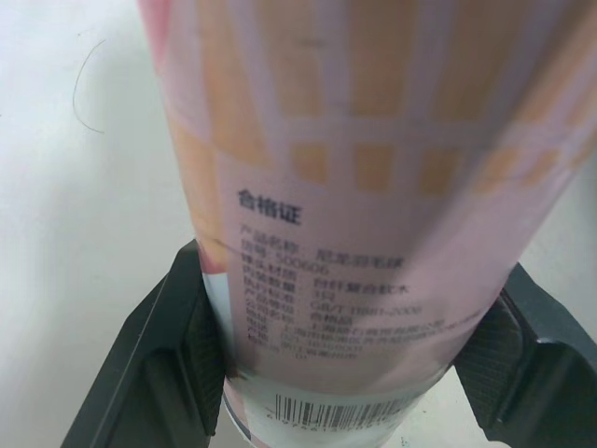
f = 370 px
**Question:** Work out how far the tube at x=373, y=141 is from the camera's viewpoint. I need it in millimetres. No need to be exact.
**Answer:** about 43 millimetres

**Question:** What's the straight distance from the point at x=37, y=141 over to the tube at x=373, y=141? I need it in millimetres. No need to be exact.
**Answer:** about 173 millimetres

**Question:** Along the viewing direction, how far away is the point at x=67, y=187? I need it in millimetres. No need to be exact.
**Answer:** about 149 millimetres

**Question:** What's the camera's distance to the point at x=275, y=414? I need it in millimetres. No need to be exact.
**Answer:** about 67 millimetres

**Question:** Which is the more distant of the point at x=12, y=249 and the point at x=392, y=423?
**Answer:** the point at x=12, y=249

**Question:** The point at x=392, y=423 is how far from the point at x=460, y=70? I need it in millimetres. No need to be exact.
**Answer:** about 64 millimetres

**Question:** Checking: how far is the point at x=12, y=249 from the point at x=275, y=414? I need it in millimetres. No need to be exact.
**Answer:** about 133 millimetres

